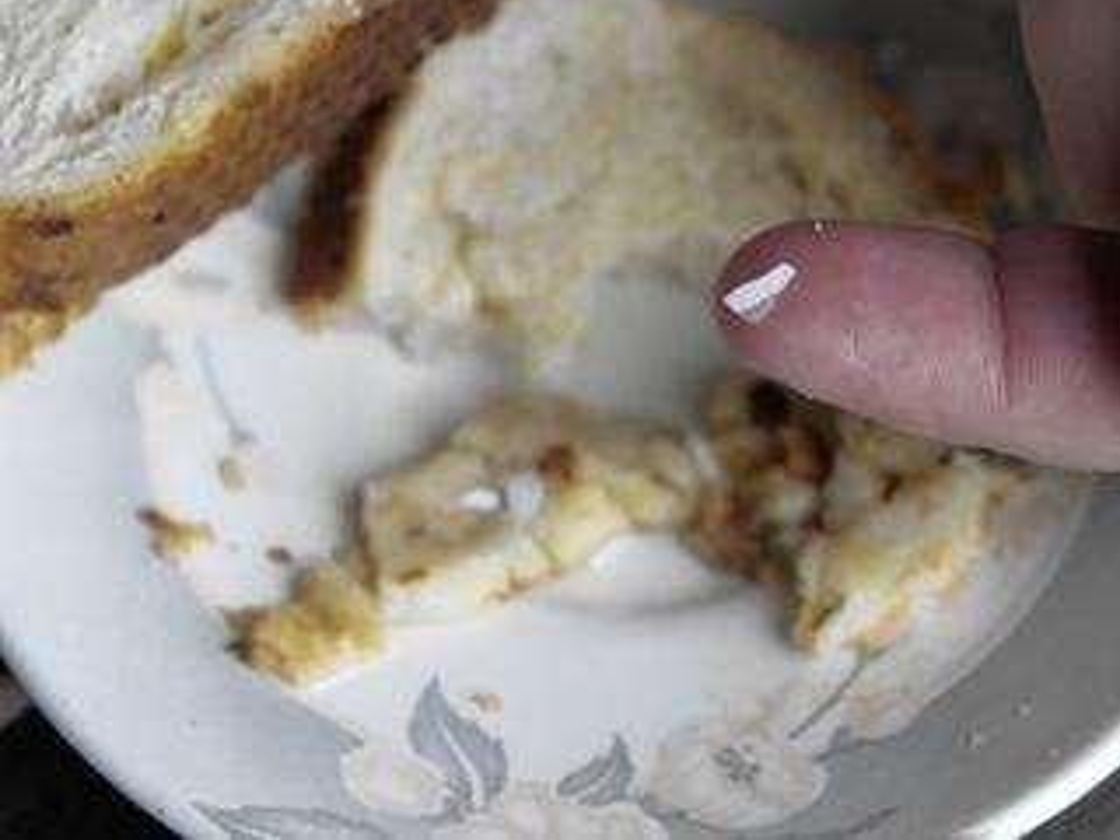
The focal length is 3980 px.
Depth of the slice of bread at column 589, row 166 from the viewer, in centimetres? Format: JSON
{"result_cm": 50.2}
